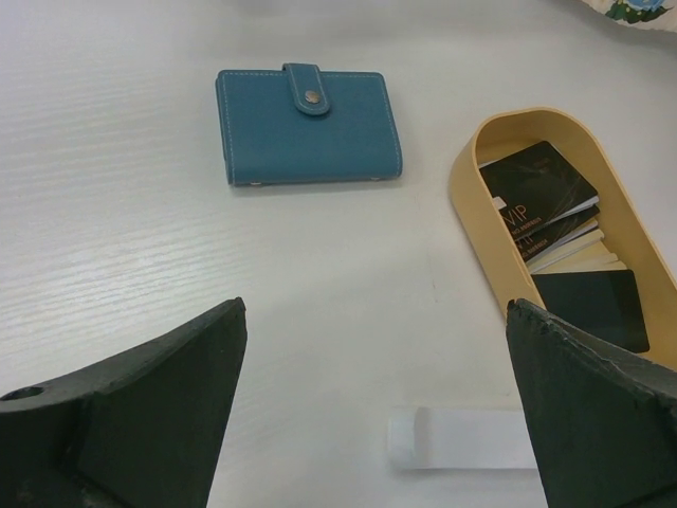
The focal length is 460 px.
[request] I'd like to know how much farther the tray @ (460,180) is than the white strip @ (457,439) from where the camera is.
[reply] approximately 51 mm
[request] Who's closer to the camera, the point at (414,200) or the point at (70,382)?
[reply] the point at (70,382)
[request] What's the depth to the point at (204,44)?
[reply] approximately 301 mm
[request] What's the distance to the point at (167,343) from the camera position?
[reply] approximately 107 mm
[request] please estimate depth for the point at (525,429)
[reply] approximately 236 mm
